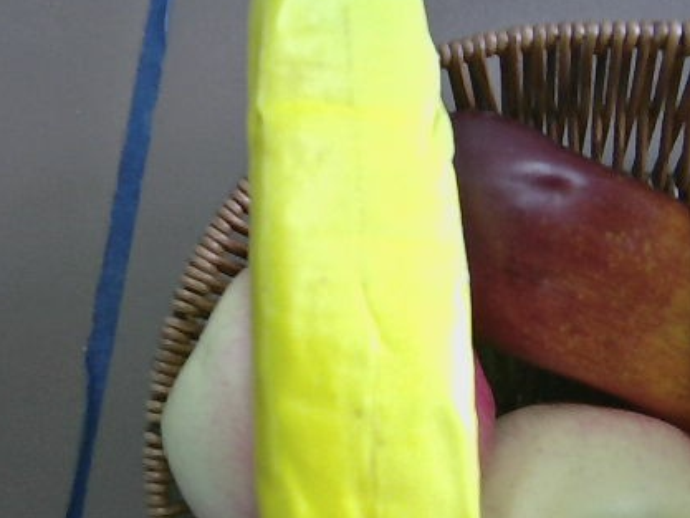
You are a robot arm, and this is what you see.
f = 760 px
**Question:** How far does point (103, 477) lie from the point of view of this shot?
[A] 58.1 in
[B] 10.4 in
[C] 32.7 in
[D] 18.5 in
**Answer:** [B] 10.4 in

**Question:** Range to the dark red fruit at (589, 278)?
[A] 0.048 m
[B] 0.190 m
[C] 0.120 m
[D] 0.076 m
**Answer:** [B] 0.190 m

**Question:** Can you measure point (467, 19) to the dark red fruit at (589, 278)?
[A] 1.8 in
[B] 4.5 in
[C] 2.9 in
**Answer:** [B] 4.5 in

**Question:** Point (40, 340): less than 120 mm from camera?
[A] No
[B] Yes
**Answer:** [A] No

